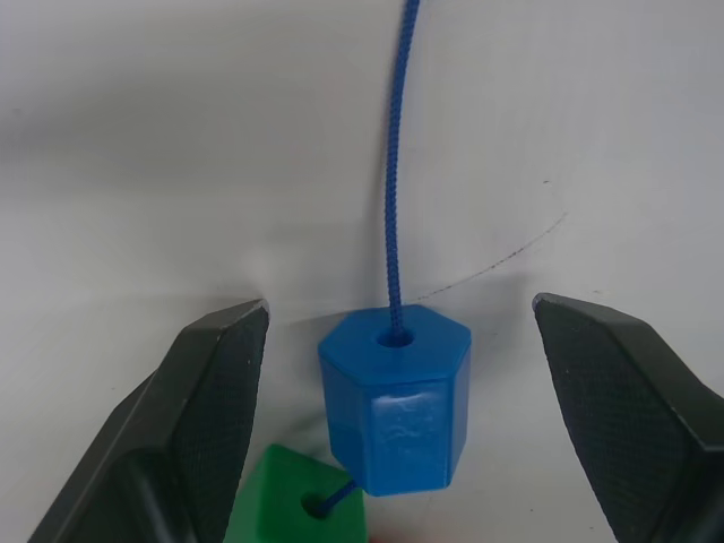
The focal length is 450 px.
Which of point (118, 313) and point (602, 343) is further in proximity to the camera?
point (118, 313)

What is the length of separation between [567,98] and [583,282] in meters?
0.045

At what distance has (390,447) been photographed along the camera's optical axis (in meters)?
0.087

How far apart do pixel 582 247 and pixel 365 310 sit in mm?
56

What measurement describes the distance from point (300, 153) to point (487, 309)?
5.9 centimetres

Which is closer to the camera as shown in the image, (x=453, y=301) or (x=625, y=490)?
(x=625, y=490)

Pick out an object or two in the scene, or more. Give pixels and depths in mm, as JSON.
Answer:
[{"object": "green block", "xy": [295, 502], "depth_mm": 109}, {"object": "blue hexagonal plastic block", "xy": [395, 396], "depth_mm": 85}]

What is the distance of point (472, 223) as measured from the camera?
0.104m

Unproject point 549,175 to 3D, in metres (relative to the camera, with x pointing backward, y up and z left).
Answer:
(-0.102, 0.022, -0.043)

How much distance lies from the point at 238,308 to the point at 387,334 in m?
0.032

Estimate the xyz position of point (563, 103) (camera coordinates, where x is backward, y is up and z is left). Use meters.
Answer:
(-0.097, 0.037, -0.044)

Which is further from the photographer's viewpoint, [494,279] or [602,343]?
[494,279]

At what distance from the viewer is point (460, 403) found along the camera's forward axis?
94 millimetres

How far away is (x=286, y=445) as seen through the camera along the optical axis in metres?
0.121

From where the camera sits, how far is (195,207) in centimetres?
9.6

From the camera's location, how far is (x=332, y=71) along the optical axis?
0.292 ft

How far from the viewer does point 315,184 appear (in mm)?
97

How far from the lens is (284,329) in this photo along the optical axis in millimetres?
109
